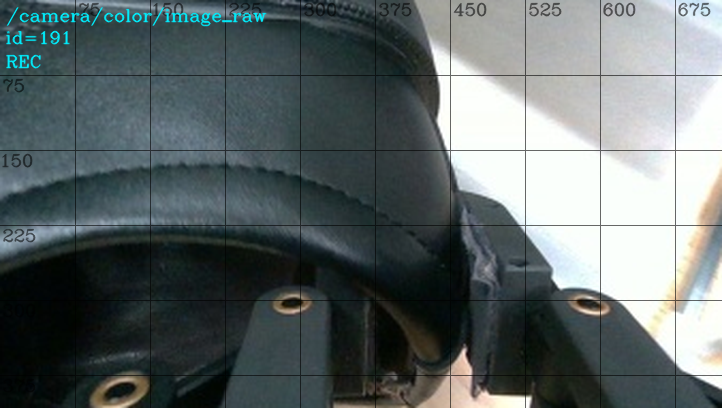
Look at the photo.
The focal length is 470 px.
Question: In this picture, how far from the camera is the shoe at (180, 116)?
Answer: 70 millimetres.

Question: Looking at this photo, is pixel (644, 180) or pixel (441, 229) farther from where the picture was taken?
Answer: Pixel (644, 180).

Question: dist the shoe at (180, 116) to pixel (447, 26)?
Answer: 193 millimetres.

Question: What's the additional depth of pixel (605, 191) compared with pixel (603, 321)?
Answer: 124 millimetres.

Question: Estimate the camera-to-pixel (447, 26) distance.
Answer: 233 millimetres.

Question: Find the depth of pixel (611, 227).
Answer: 181 millimetres.

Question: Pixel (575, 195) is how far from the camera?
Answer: 187 millimetres.

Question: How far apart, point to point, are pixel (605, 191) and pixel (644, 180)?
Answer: 21 millimetres.

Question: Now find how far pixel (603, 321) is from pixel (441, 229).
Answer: 30 millimetres.

